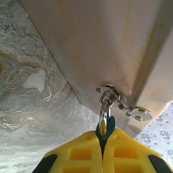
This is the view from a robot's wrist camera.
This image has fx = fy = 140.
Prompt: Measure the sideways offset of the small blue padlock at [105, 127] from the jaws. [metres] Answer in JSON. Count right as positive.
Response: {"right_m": 0.003}

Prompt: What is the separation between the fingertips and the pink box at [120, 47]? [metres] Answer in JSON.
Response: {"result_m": 0.061}

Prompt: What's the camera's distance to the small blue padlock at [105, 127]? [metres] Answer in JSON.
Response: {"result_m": 0.085}

